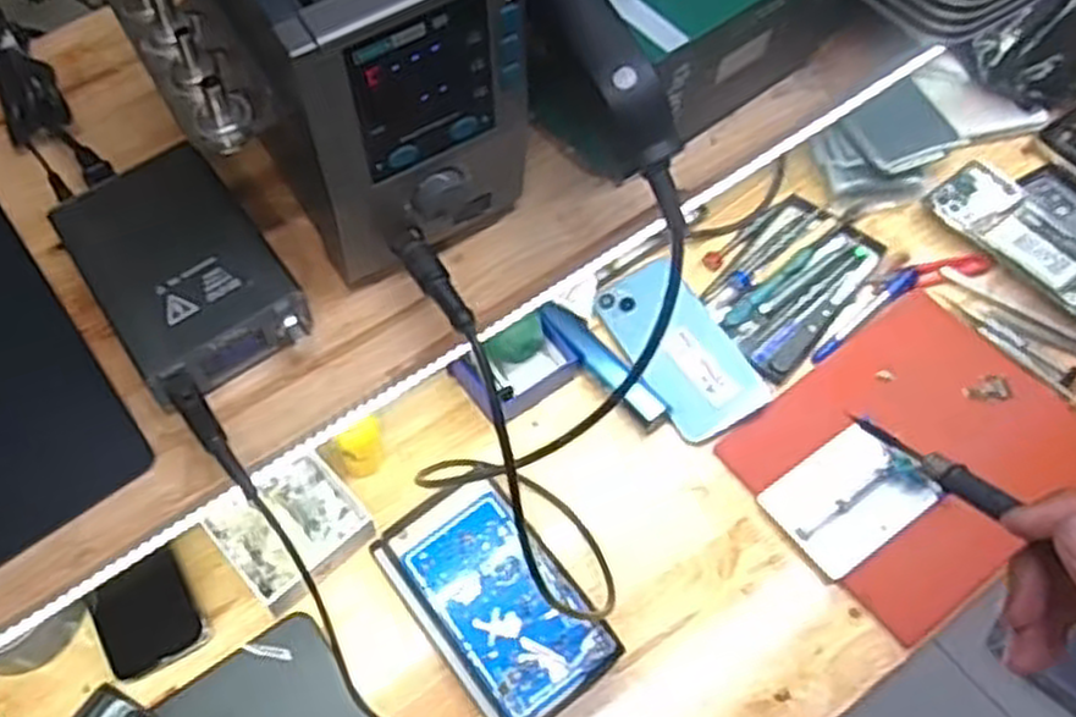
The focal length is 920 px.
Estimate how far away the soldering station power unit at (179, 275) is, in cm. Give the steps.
Edge pixels: (125, 171), (243, 373)
Physical size ≈ 12.3 cm
Size in pixels = √((243 − 125)² + (373 − 171)²) = 234 px
Distance from the camera = focal length × physical size ÷ size in pixels = 920 × 12.3 ÷ 234 = 48.4 cm
